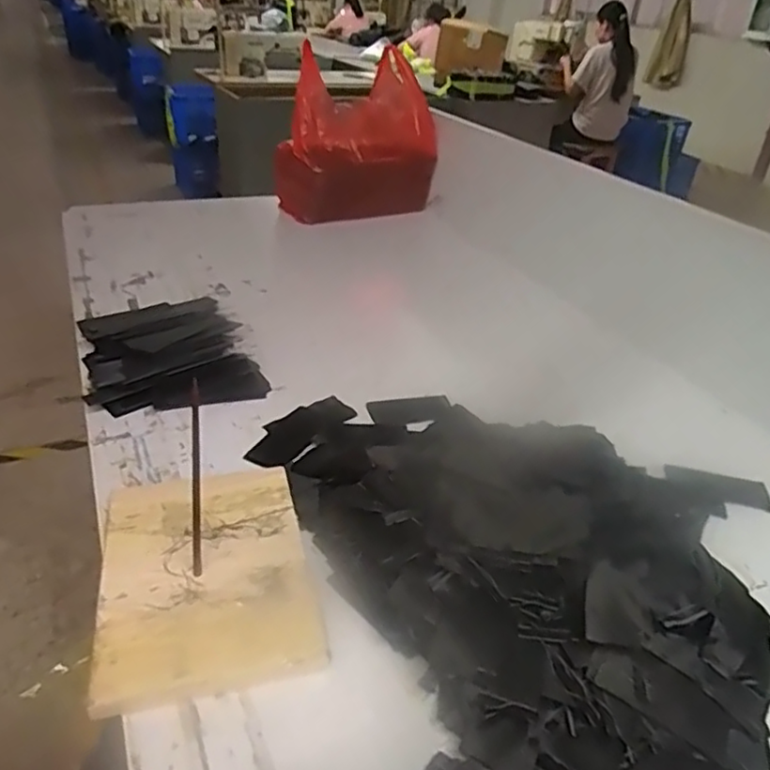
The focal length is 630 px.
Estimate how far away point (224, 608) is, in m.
0.589
